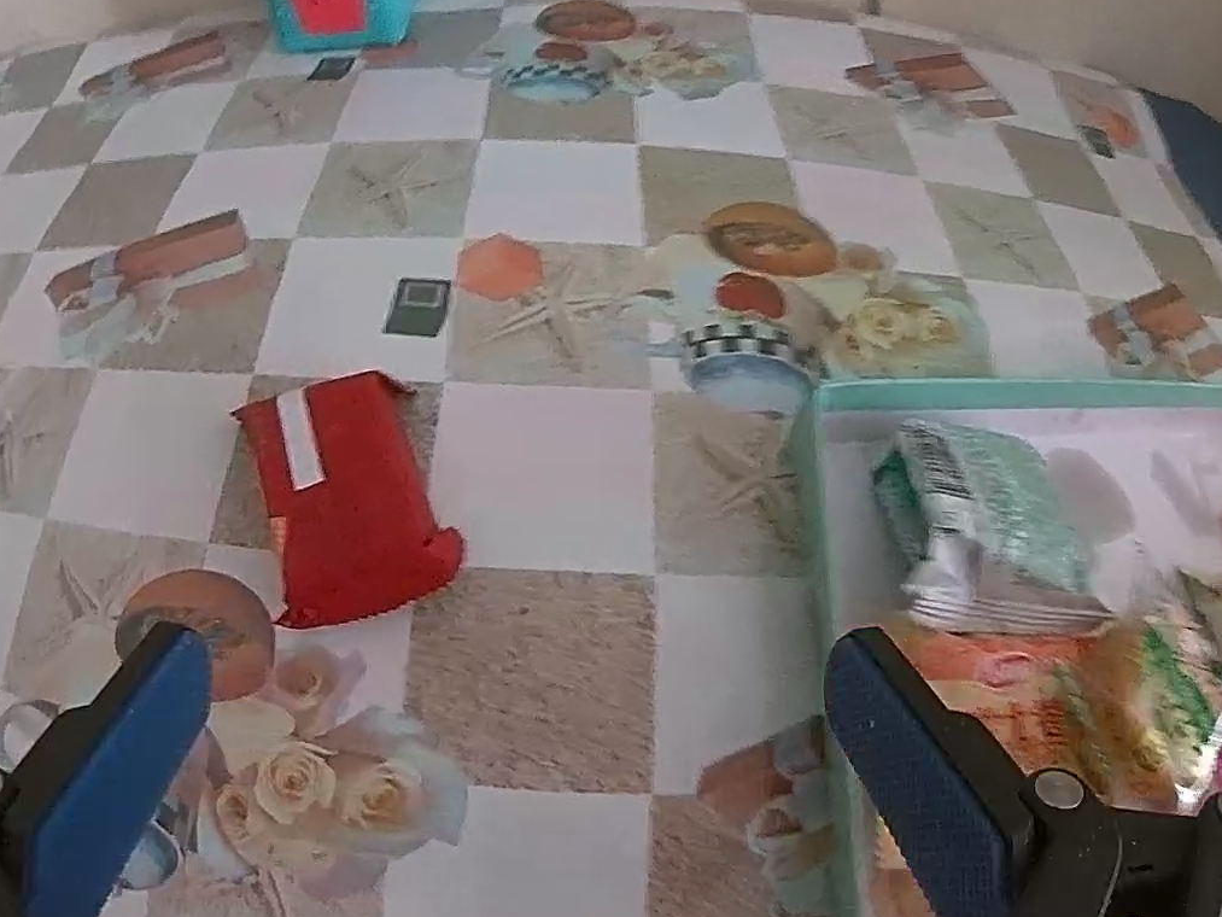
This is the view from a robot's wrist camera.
the red packet @ <349, 515> tip-to-tip length (m) = 0.068
gripper opening for the red packet @ <349, 515> (m) = 0.045
lens-to-table @ <560, 865> distance (m) = 0.163
